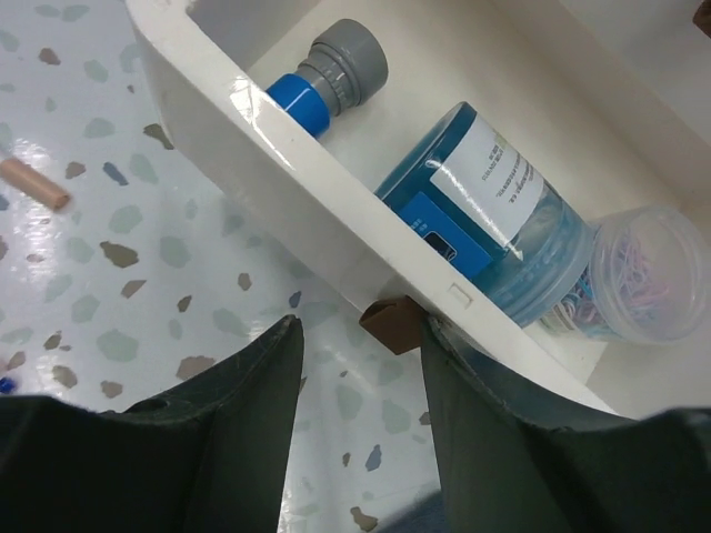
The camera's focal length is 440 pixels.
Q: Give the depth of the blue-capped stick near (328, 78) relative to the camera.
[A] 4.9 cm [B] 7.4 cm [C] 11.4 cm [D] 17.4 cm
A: D
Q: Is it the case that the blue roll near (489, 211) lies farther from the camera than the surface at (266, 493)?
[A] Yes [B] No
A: A
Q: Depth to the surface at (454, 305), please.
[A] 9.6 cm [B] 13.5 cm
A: B
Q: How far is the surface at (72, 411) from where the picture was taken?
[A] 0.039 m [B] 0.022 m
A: A
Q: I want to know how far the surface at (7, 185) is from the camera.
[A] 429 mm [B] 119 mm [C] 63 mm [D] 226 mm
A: D
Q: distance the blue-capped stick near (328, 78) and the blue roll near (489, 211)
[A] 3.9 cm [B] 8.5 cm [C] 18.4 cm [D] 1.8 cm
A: B
